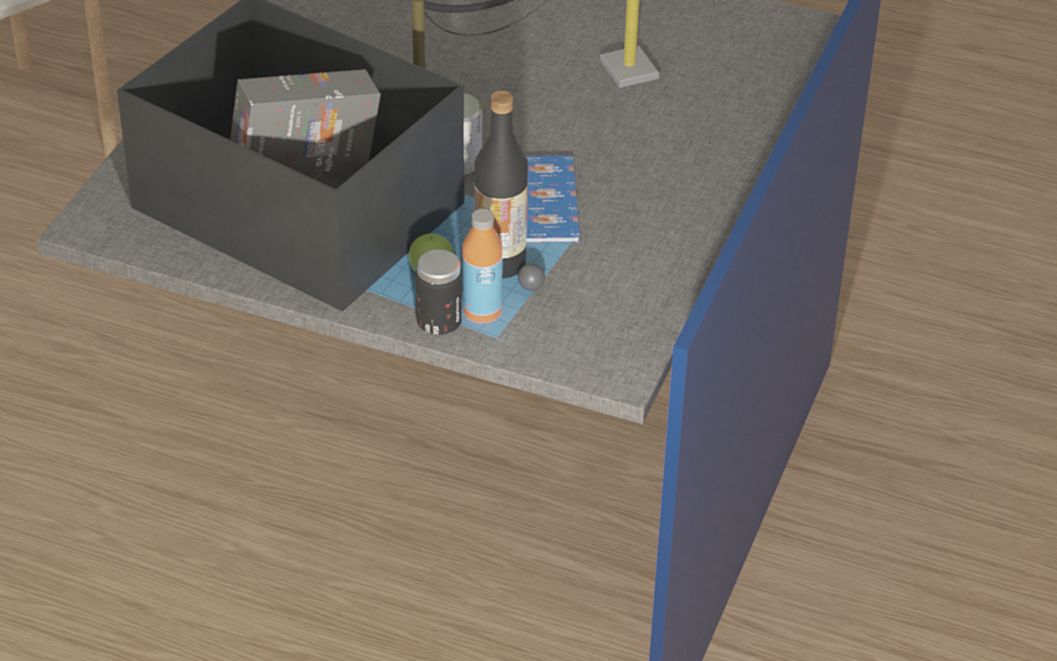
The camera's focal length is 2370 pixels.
> Between the jar located at (438,292) and the ball located at (531,277), how far is it?
0.6 feet.
> How far away from the viewer does the ball located at (531,277) sit?
11.2 feet.
> Report the point-to-point distance between the box located at (308,120) and the bottle located at (504,183).
1.0 feet.
